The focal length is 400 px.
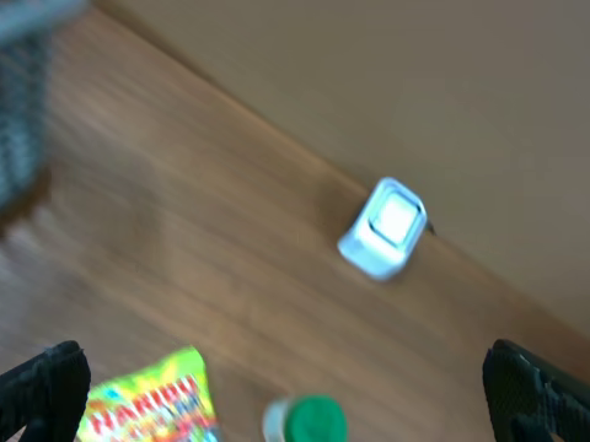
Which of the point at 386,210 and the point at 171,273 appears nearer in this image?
the point at 171,273

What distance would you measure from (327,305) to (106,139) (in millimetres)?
390

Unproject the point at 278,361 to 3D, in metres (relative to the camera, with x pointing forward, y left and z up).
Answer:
(0.510, 0.022, -0.181)

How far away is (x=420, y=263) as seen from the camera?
27.50 inches

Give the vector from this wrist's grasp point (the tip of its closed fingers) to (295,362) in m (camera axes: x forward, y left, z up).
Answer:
(0.425, -0.003, -0.152)

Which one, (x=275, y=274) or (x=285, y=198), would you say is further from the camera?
(x=285, y=198)

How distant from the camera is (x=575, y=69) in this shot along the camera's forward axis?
45.5 cm

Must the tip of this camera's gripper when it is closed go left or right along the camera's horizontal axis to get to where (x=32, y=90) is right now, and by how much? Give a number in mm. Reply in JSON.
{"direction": "left", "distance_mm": 221}

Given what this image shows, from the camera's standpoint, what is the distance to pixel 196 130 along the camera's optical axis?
0.619 meters

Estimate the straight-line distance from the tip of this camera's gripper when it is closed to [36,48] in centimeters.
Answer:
32.2

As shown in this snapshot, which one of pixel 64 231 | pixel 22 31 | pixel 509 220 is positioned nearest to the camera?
pixel 22 31

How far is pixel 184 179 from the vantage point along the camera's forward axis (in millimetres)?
572

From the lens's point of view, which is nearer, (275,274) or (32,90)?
(32,90)

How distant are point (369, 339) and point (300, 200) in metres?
0.237

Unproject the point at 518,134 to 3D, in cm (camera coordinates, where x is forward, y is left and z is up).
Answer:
(53.9, -30.0, 11.7)

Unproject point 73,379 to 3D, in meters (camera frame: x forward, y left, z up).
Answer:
(0.089, 0.050, -0.036)

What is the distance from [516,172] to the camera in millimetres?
583

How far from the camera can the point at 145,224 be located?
0.517 metres

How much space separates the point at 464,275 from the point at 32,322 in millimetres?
666

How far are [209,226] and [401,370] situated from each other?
0.348m

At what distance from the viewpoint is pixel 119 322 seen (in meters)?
0.451

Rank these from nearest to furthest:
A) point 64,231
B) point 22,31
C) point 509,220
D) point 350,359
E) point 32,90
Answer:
point 22,31, point 32,90, point 64,231, point 350,359, point 509,220

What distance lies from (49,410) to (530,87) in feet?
1.862

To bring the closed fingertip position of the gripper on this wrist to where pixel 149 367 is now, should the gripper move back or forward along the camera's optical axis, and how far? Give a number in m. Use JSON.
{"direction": "forward", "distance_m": 0.348}

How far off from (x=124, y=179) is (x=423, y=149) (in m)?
0.438

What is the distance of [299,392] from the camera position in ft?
1.656

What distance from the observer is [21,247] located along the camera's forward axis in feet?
1.448
